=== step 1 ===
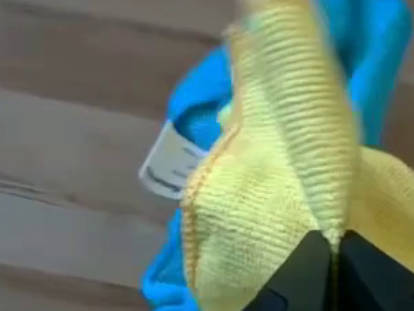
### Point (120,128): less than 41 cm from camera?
yes

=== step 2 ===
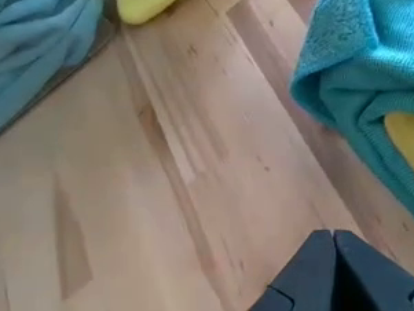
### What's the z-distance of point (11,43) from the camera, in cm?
approximately 39.8 cm

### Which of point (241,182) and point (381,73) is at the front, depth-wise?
point (381,73)

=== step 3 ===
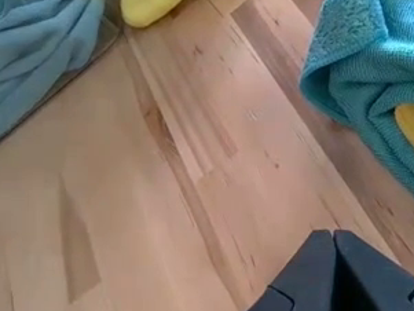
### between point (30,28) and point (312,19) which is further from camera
point (30,28)

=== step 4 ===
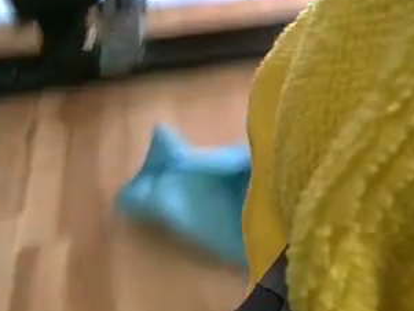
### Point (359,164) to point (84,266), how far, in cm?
approximately 38.4 cm

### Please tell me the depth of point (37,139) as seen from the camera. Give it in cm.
approximately 53.7 cm

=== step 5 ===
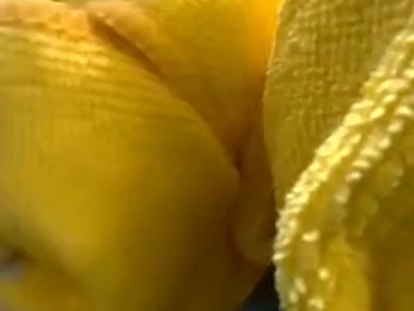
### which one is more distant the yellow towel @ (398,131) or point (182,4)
point (182,4)

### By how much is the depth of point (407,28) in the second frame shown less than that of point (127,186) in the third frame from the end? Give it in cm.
14.3 cm

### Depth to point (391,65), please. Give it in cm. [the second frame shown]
approximately 20.5 cm

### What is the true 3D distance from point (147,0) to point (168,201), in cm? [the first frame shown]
approximately 9.6 cm

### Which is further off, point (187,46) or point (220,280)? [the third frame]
point (187,46)

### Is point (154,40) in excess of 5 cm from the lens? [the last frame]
yes

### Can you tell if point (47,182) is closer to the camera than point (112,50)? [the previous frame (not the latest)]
yes

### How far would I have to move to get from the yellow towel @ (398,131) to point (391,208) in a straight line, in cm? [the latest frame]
approximately 1.1 cm

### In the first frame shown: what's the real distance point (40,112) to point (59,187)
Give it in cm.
approximately 3.7 cm

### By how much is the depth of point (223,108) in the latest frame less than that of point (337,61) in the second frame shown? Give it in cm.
12.3 cm

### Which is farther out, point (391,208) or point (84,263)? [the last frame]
point (84,263)

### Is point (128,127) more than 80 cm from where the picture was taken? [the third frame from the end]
no

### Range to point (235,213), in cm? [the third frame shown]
approximately 29.1 cm

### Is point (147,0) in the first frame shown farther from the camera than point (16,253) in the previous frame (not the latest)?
no

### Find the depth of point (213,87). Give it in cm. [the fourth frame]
approximately 56.6 cm

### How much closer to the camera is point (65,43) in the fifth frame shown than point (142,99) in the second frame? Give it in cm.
27.9 cm

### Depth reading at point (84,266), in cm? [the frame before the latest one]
approximately 41.4 cm

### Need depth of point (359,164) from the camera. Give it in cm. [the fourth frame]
approximately 6.6 cm

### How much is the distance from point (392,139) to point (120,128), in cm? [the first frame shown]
approximately 13.4 cm

